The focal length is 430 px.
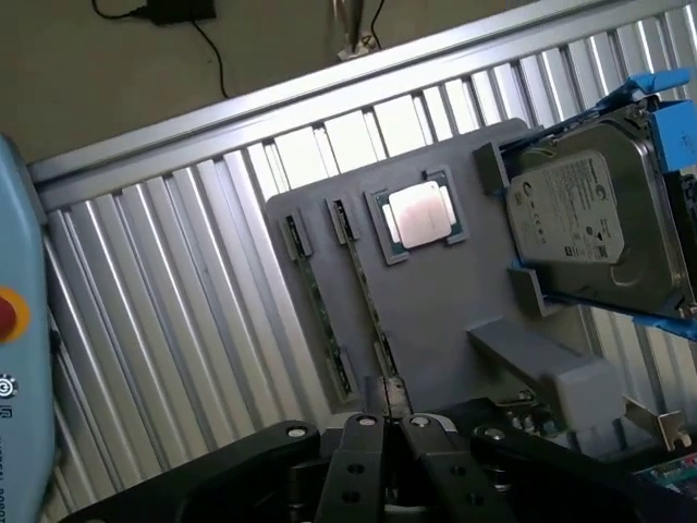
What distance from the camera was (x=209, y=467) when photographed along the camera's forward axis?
8.7 centimetres

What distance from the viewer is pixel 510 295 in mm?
332

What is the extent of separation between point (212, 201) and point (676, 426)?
32.0 cm

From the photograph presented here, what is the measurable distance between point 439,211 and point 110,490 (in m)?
0.335

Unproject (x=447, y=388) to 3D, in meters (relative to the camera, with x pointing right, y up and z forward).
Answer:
(0.078, -0.095, 0.334)

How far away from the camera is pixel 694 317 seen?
0.619ft

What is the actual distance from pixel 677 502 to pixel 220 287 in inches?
11.74

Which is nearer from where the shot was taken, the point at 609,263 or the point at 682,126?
the point at 682,126

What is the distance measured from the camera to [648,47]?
0.334 m

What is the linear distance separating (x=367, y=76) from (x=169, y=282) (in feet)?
0.713

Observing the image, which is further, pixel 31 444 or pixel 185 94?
pixel 185 94

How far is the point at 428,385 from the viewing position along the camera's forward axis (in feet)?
1.093

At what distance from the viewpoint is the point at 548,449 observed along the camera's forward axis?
95 mm

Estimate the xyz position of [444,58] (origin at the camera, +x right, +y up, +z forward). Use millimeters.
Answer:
(75, 161, 329)

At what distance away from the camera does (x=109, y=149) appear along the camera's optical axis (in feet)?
1.037

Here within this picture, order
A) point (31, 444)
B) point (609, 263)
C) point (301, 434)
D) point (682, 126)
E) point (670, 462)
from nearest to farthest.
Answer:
point (301, 434), point (682, 126), point (609, 263), point (31, 444), point (670, 462)

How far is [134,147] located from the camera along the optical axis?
0.317m

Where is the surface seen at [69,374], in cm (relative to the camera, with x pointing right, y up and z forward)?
(-21.6, -8.3, 32.8)

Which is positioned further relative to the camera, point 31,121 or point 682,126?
point 31,121

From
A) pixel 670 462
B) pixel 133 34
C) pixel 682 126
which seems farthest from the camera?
pixel 133 34

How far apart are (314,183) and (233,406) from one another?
0.184m

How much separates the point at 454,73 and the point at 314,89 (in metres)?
0.108

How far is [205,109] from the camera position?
12.49 inches
